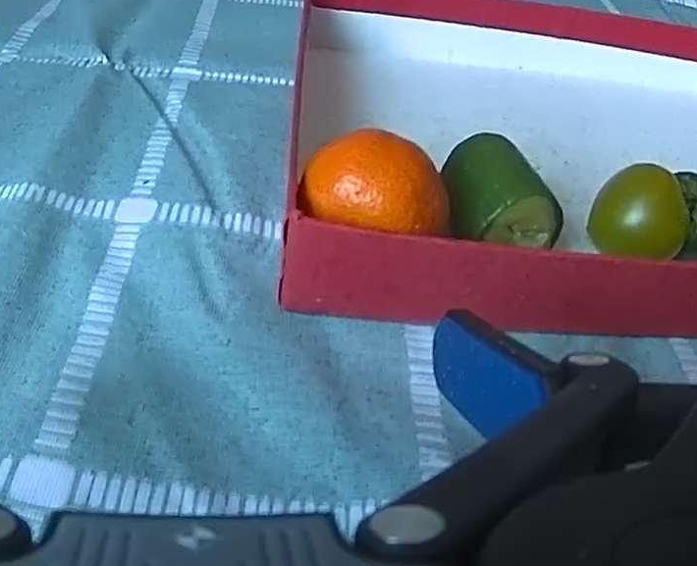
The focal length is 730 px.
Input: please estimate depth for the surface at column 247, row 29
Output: 35.2 centimetres
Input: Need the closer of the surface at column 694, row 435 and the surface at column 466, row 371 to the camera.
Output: the surface at column 694, row 435
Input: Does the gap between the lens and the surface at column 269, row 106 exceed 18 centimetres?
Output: yes
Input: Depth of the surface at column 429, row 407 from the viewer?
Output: 19.1 centimetres
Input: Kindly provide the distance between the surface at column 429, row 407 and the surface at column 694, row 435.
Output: 11.0 centimetres
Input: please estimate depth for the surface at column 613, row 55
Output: 34.7 centimetres
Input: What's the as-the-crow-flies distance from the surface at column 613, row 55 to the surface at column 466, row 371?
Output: 27.5 centimetres
